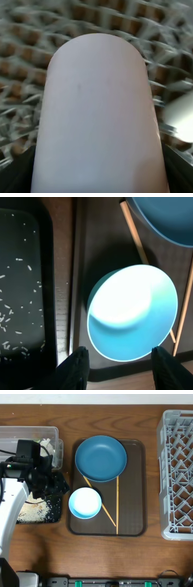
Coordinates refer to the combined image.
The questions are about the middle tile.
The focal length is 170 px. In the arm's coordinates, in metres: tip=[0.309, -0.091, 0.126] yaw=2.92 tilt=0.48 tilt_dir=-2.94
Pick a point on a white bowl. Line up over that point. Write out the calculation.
White bowl: at (132, 313)
Spot straight below the gripper: (71, 295)
Offset right in the picture ≈ 0.087 m
Offset up in the picture ≈ -0.038 m
Picture right, in the arm's axes = (cos(yaw), sin(yaw)) = (cos(2.92), sin(2.92)) = (-0.976, 0.220)
Picture up, in the arm's axes = (-sin(yaw), cos(yaw)) = (-0.220, -0.976)
Move = offset right · picture right + offset up · picture up = 0.087 · (-0.976, 0.220) + (-0.038) · (-0.220, -0.976) = (-0.077, 0.056) m
Target = tip + move = (0.309, -0.091) + (-0.077, 0.056) = (0.232, -0.035) m
Distance to move = √((-0.077)² + 0.056²) = 0.095 m
Lined up already (within 0.02 m)? 0.095 ≥ 0.02, so no
